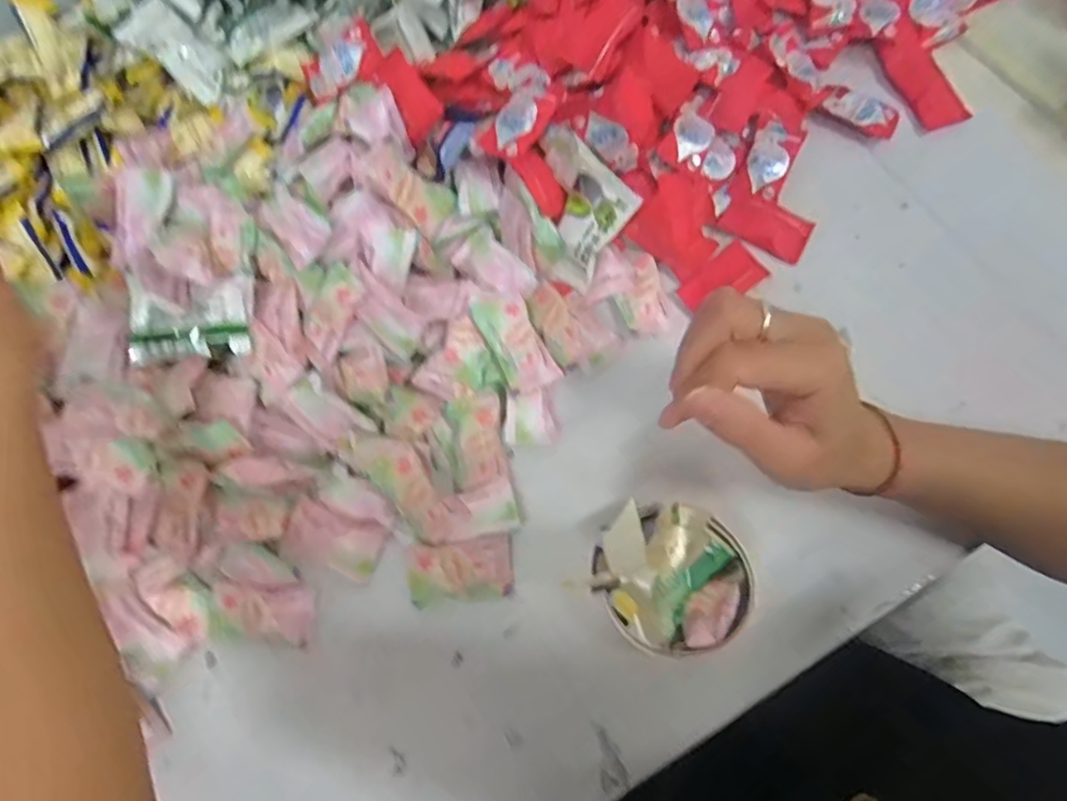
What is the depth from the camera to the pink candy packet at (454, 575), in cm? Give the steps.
Edge pixels: (407, 576), (513, 565)
True span across the view ≈ 6.6 cm
Span in the image = sqrt((513 - 407)^2 + (576 - 565)^2) = 107 px
Focal length ≈ 600 px
Depth = focal length * true span / span in the image = 600 * 6.6 / 107 = 37.0 cm
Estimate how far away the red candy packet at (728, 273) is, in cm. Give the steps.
Edge pixels: (687, 309), (754, 255)
True span across the view ≈ 5.8 cm
Span in the image = sqrt((754 - 687)^2 + (309 - 255)^2) = 86 px
Depth = focal length * true span / span in the image = 600 * 5.8 / 86 = 40.5 cm
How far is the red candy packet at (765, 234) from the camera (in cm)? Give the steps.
Edge pixels: (728, 206), (806, 246)
True span across the view ≈ 6.1 cm
Span in the image = sqrt((806 - 728)^2 + (246 - 206)^2) = 88 px
Depth = focal length * true span / span in the image = 600 * 6.1 / 88 = 41.6 cm
